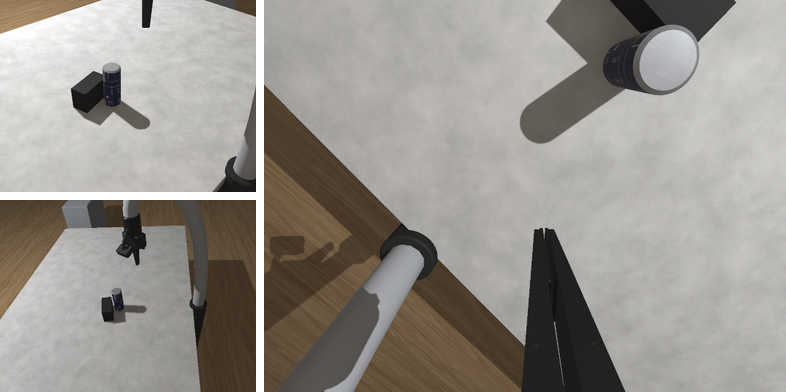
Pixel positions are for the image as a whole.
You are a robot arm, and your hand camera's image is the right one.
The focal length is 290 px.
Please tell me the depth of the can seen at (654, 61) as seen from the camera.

23.5 cm, roughly.

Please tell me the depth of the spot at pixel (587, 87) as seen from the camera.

37.0 cm, roughly.

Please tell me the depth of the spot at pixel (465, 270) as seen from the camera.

49.6 cm, roughly.

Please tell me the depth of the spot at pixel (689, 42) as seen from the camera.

22.8 cm, roughly.

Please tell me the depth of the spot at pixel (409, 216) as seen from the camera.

45.9 cm, roughly.

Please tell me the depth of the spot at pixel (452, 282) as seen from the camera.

128.3 cm, roughly.

